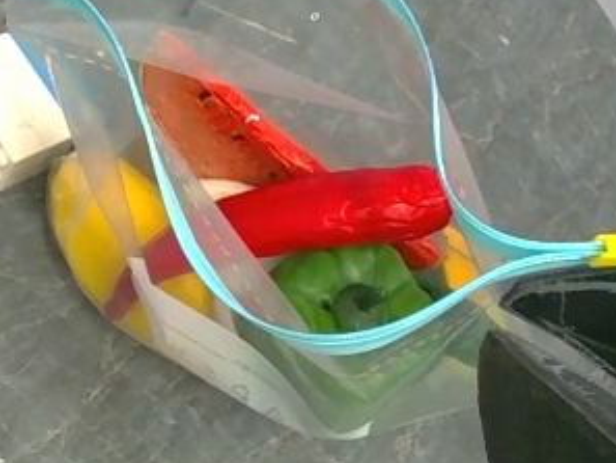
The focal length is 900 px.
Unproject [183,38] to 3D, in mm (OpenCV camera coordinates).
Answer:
(-44, -67, 311)

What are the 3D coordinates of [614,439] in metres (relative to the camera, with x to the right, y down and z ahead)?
(0.033, 0.023, 0.100)

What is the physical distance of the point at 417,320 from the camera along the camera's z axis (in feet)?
0.857

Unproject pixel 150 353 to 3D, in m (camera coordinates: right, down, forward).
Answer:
(-0.079, 0.061, 0.440)

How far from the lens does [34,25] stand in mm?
279

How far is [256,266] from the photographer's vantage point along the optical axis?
0.881 feet

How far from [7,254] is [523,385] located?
13.47 inches

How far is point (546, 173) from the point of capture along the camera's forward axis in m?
0.666

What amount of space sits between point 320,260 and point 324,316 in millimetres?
21

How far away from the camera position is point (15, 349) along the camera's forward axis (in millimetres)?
405

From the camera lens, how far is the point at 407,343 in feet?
0.901

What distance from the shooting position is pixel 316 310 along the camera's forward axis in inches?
13.41

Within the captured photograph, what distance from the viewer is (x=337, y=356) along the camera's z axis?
272 mm

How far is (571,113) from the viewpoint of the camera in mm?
713
